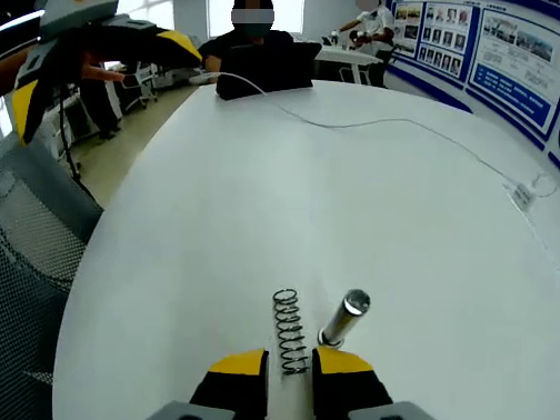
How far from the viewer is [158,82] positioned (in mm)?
3456

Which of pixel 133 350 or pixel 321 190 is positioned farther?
pixel 321 190

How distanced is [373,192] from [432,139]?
0.796ft

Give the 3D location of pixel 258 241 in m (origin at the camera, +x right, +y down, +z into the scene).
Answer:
(-0.017, 0.024, 0.178)

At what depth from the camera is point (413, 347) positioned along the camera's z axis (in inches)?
4.46

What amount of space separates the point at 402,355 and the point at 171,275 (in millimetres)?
169

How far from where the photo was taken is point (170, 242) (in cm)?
17.7

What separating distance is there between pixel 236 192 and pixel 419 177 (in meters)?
0.214

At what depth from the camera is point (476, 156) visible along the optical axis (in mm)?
324

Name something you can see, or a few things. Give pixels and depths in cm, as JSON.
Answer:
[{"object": "pin", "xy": [342, 318], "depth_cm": 8.7}, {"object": "table", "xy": [255, 165], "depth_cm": 25.5}]

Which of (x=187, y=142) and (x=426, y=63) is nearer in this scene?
(x=187, y=142)

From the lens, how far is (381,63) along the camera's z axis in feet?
5.999

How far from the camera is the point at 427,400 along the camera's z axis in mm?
85

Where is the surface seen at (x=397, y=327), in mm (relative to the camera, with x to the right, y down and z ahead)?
(77, 75, 125)

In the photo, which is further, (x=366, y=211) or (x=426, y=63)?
(x=426, y=63)

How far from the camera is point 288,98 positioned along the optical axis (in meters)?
0.441

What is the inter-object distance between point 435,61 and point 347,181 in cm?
330.6

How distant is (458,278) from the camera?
148 mm
